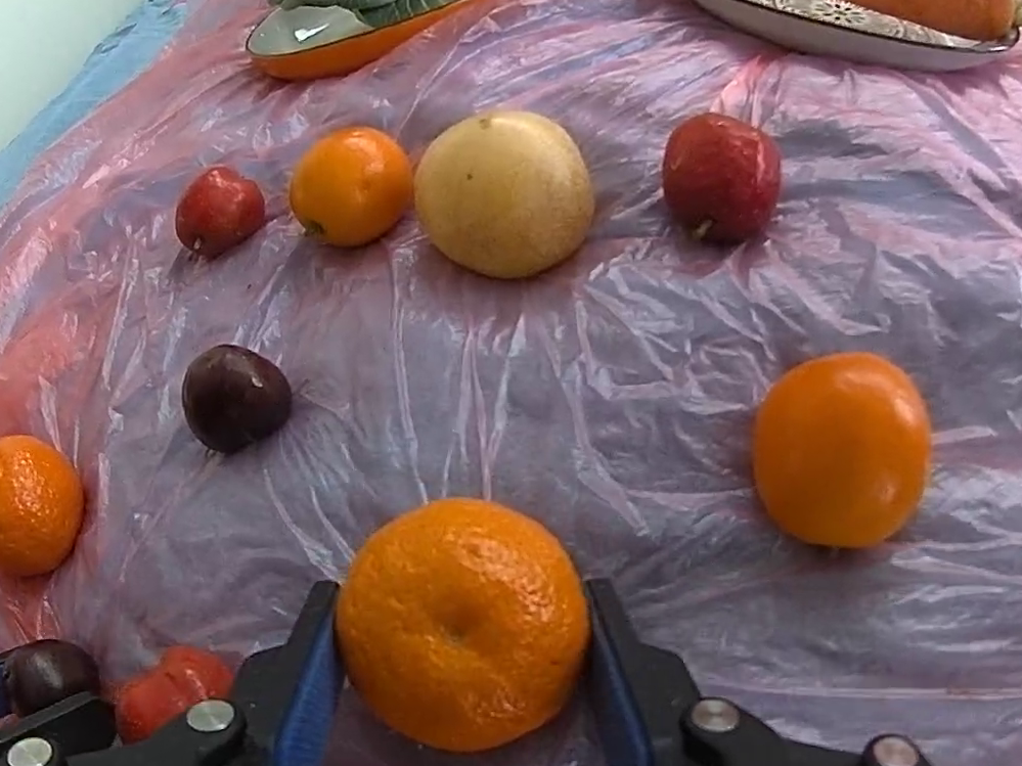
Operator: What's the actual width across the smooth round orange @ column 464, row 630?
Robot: Around 4.3 cm.
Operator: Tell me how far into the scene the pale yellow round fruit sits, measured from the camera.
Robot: Around 15.5 cm.
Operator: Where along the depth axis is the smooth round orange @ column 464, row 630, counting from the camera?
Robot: Around 9.5 cm.
